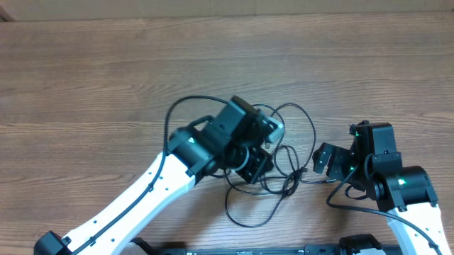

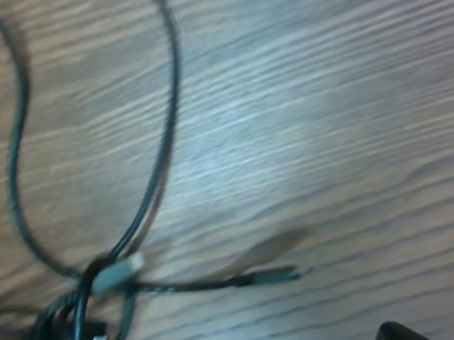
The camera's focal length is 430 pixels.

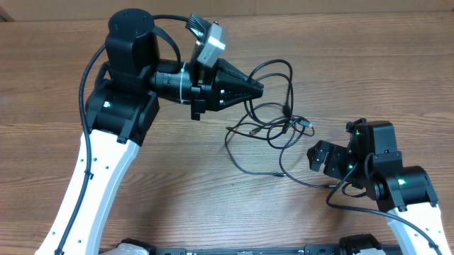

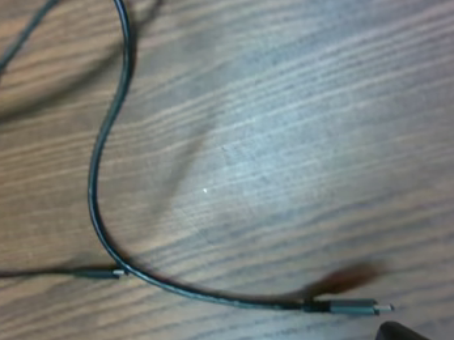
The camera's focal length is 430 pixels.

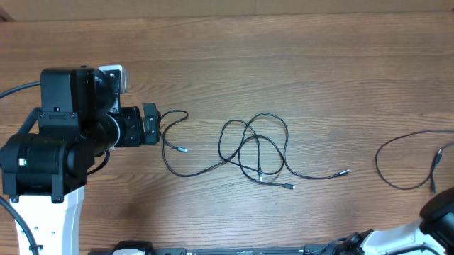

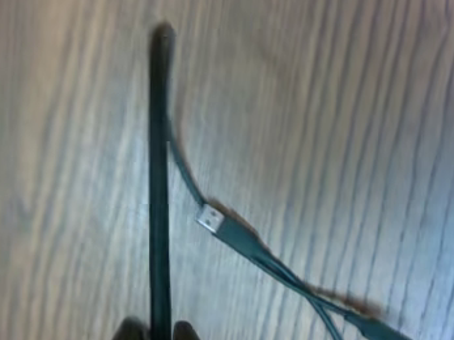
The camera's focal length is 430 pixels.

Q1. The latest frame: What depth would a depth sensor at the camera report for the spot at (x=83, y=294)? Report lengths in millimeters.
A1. about 263mm

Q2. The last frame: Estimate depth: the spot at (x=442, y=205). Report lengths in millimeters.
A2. about 251mm

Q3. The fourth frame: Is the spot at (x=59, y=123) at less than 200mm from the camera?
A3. nope

